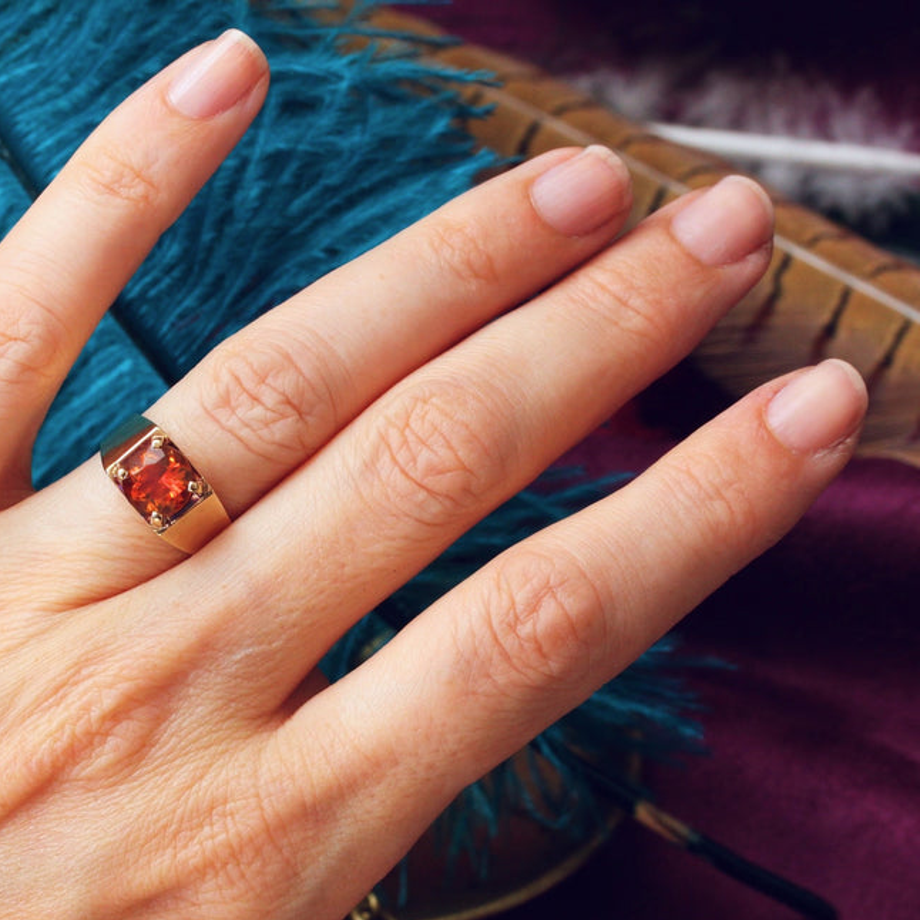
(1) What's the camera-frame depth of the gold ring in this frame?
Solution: 8.4 inches
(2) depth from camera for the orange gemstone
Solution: 8.3 inches
